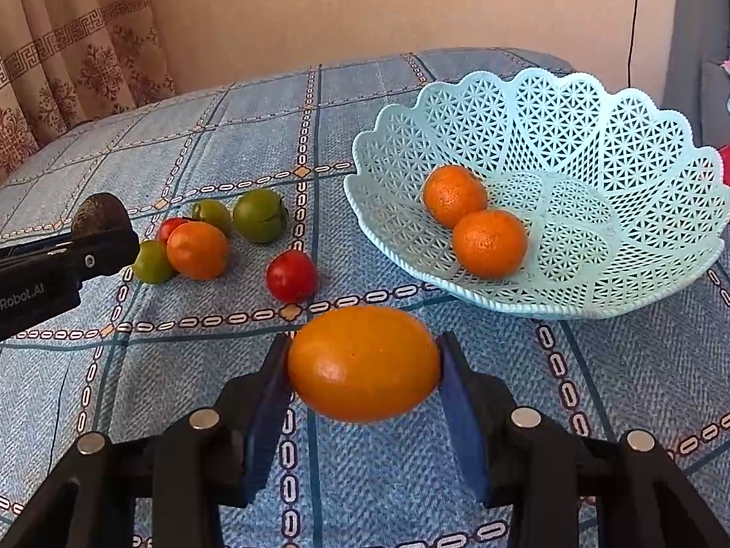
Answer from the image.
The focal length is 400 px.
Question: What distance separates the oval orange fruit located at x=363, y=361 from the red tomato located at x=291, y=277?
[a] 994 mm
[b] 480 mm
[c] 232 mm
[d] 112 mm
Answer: [d] 112 mm

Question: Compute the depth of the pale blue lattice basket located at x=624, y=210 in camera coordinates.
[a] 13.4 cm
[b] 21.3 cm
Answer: [b] 21.3 cm

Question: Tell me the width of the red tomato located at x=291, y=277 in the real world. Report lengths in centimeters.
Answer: 2.8 cm

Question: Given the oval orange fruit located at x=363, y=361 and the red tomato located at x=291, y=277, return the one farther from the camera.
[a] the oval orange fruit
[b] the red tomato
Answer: [b] the red tomato

